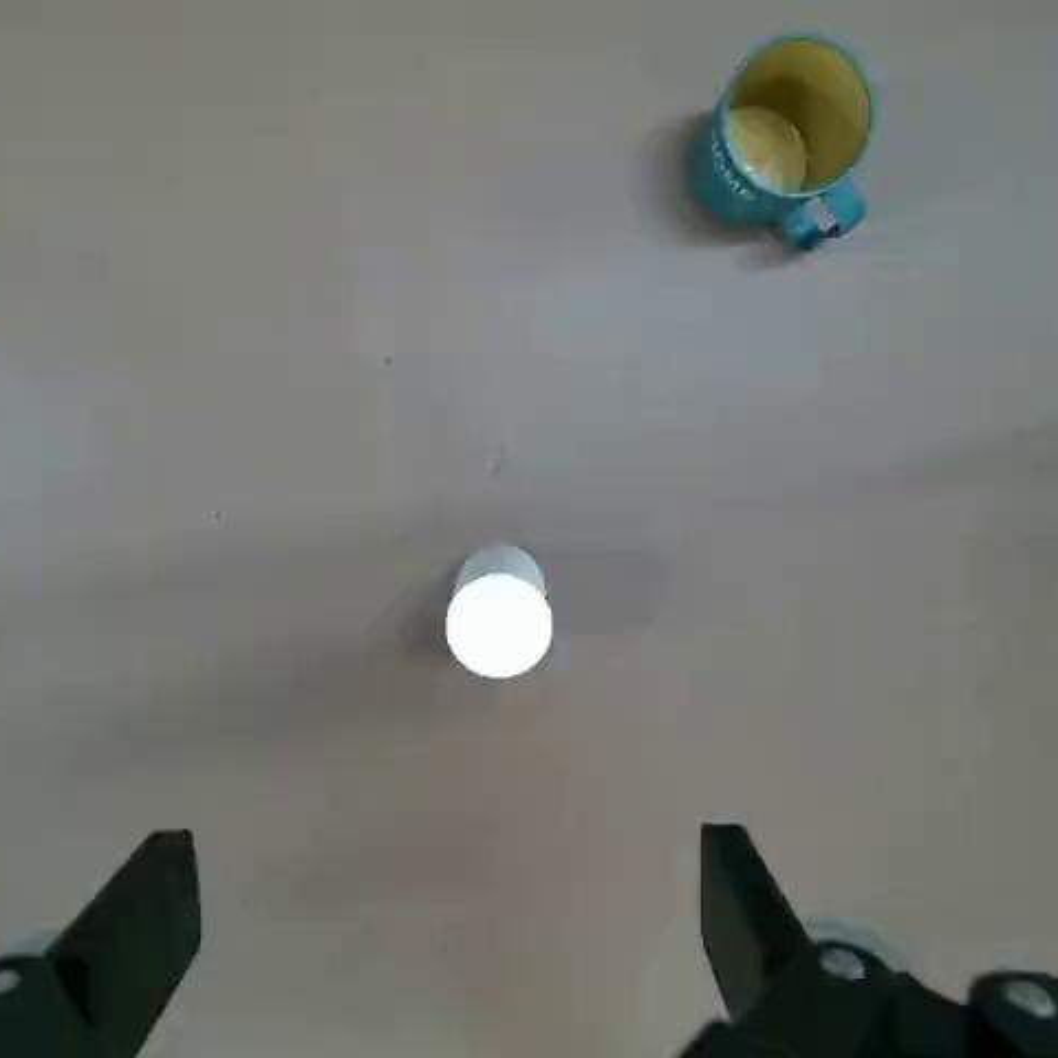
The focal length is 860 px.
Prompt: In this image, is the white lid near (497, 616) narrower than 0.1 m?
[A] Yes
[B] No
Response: [A]

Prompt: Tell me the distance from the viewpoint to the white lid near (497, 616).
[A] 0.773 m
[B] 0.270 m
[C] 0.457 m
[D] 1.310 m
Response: [C]

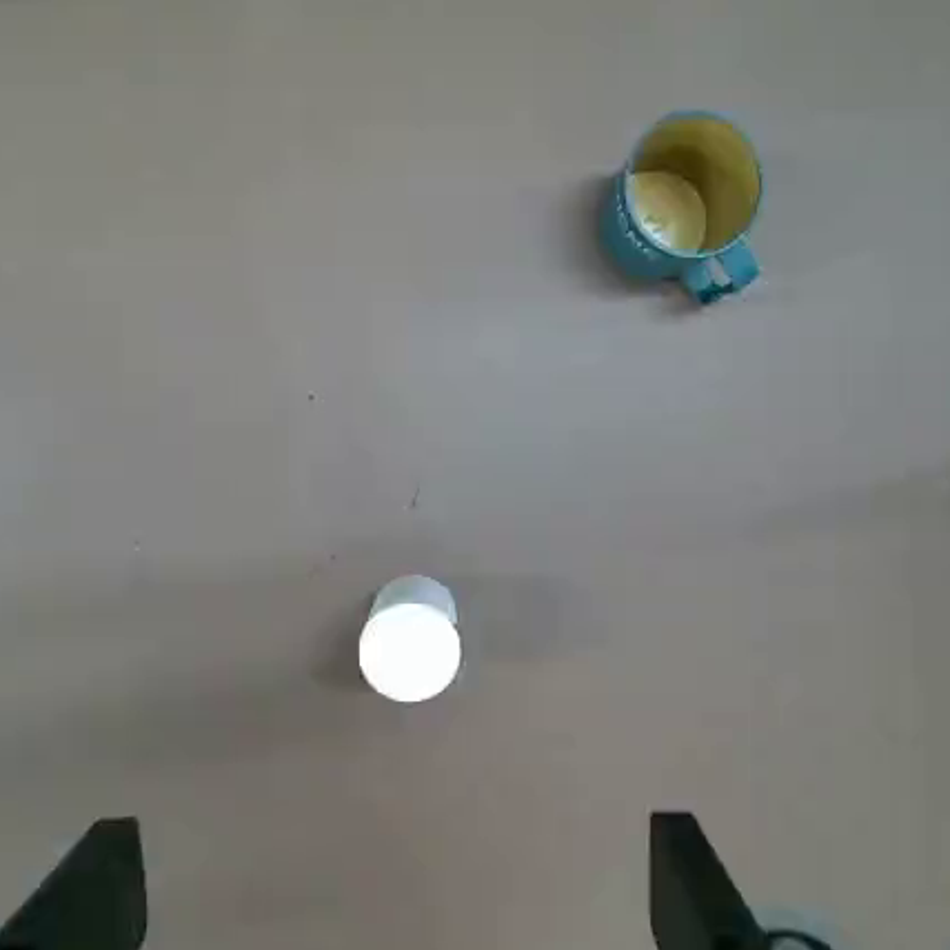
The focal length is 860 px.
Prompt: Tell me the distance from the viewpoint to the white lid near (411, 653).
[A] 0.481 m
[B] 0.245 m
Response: [A]

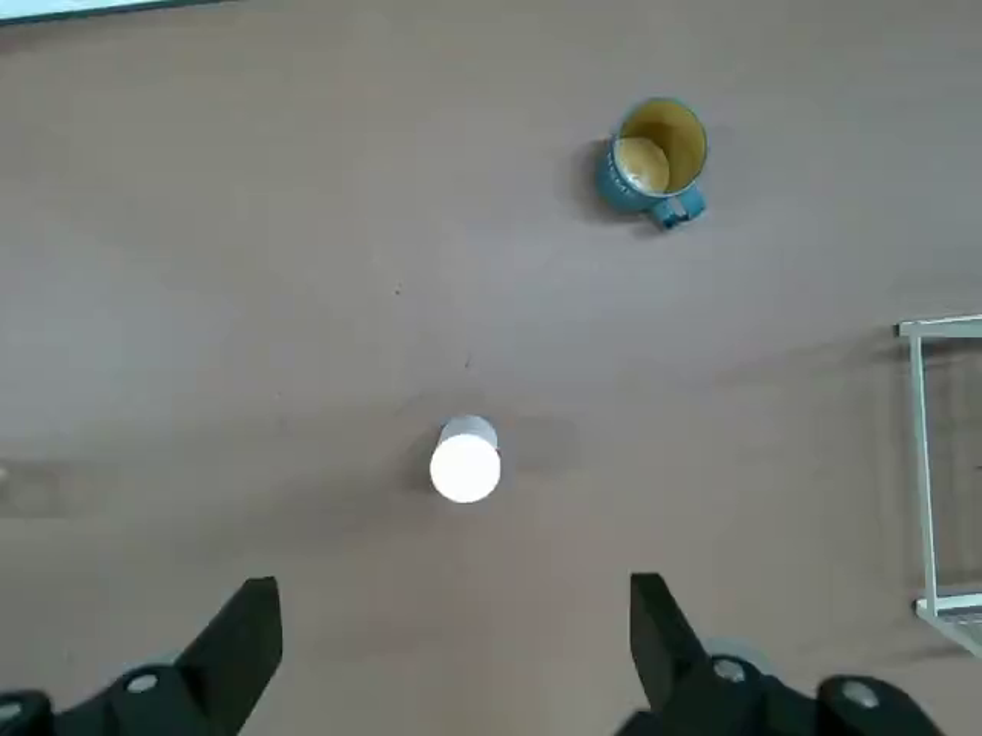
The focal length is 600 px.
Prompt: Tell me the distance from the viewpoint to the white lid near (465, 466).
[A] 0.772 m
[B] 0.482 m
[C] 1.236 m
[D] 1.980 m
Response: [B]

